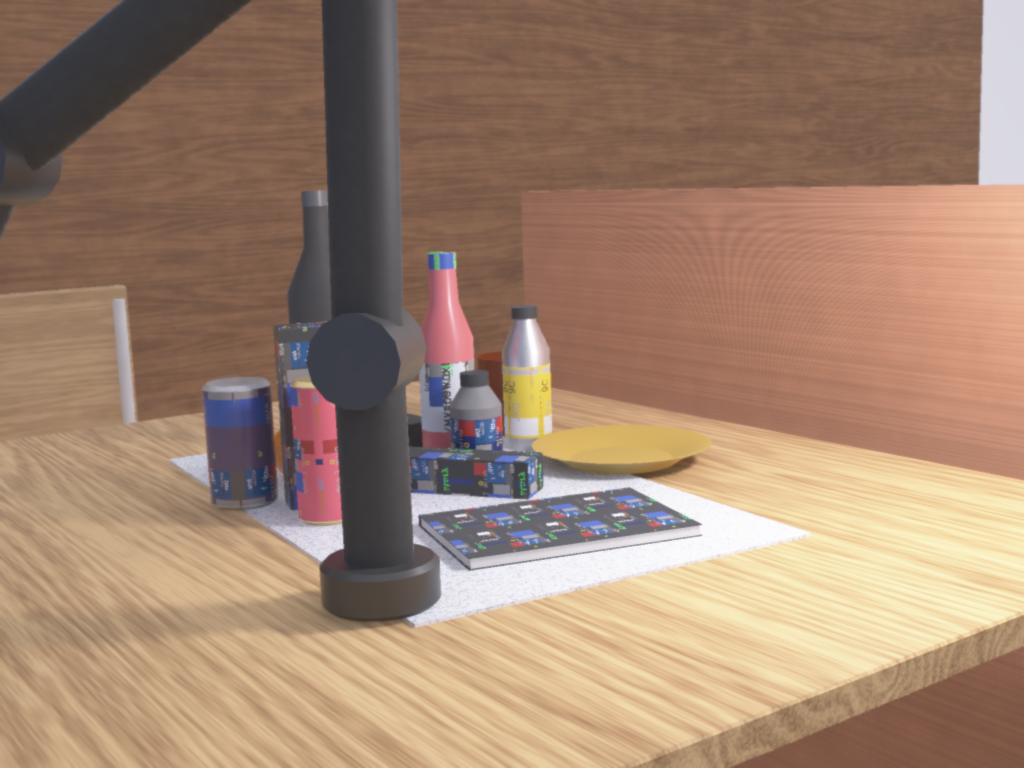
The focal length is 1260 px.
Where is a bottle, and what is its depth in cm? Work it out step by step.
Location: (526, 381)
Edge pixels: (503, 378), (549, 377)
Size in pixels = √((549 - 503)² + (378 - 377)²) = 46 px
True size ≈ 5.2 cm
Depth = focal length · true size / size in pixels = 1260 · 5.2 / 46 = 142.4 cm
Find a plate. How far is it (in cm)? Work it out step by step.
Location: (621, 447)
Edge pixels: (533, 449), (705, 449)
Size in pixels = 705 - 533 = 172 px
True size ≈ 18.3 cm
Depth = focal length · true size / size in pixels = 1260 · 18.3 / 172 = 134.1 cm
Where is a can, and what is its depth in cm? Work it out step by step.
Location: (240, 443)
Edge pixels: (235, 377), (245, 509)
Size in pixels = √((245 - 235)² + (509 - 377)²) = 132 px
True size ≈ 12.9 cm
Depth = focal length · true size / size in pixels = 1260 · 12.9 / 132 = 123.1 cm
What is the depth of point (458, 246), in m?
4.269
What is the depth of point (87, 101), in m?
0.864
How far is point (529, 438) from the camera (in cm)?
142.8
